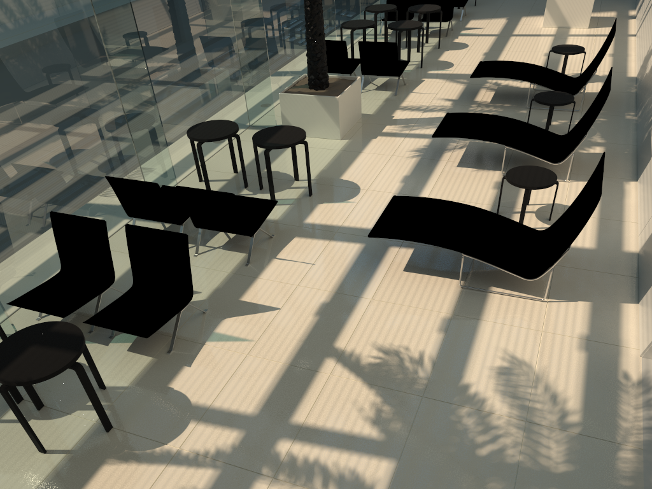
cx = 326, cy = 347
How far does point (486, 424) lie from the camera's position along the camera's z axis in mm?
4320

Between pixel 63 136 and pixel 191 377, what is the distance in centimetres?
316

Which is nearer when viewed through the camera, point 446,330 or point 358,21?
point 446,330

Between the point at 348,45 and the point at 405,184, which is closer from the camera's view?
the point at 405,184

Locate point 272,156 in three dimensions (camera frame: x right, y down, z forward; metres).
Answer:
(-0.81, -2.90, 8.41)

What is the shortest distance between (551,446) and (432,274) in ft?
7.71

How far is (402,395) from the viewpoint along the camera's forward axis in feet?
15.1

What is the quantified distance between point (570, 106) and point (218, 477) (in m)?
8.55

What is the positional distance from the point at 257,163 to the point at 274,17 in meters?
3.78

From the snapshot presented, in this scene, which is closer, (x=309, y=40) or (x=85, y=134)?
(x=85, y=134)

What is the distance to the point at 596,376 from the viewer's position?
4621mm

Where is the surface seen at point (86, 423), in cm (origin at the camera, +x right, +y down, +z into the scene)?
(-198, 62, 459)

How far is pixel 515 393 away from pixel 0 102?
536 centimetres

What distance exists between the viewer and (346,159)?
816 cm

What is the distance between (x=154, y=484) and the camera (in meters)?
4.10

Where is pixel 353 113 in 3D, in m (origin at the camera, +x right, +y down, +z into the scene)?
(0.45, -3.79, 8.99)

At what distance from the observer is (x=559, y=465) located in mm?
3995

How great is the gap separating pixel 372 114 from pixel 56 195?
5555 mm

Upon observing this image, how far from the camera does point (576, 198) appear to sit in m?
5.52

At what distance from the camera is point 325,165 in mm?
8033

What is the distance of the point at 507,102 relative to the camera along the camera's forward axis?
9479mm

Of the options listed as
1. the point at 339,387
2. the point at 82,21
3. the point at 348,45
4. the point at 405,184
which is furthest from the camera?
the point at 348,45

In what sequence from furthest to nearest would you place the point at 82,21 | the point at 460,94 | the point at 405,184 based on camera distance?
the point at 460,94 → the point at 405,184 → the point at 82,21
